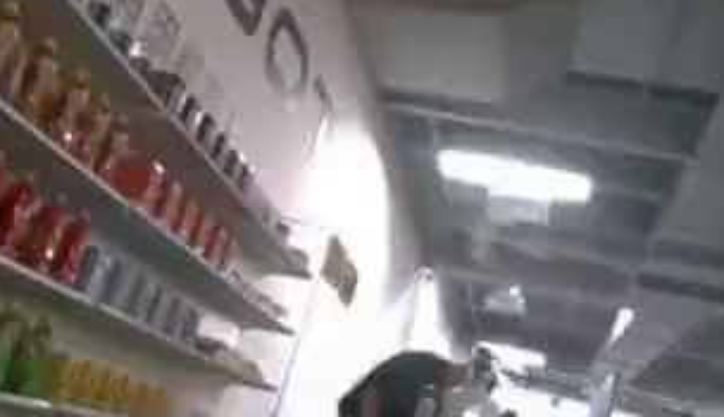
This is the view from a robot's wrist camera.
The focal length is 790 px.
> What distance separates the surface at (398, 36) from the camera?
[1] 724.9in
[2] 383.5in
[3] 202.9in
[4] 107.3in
3
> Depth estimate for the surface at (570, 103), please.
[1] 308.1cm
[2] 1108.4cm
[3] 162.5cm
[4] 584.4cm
4
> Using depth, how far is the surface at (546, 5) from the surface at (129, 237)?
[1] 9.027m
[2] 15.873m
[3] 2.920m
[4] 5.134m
3
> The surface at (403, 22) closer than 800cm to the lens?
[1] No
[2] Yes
2
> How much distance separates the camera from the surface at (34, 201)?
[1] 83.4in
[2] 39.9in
1
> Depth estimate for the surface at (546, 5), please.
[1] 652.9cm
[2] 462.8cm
2
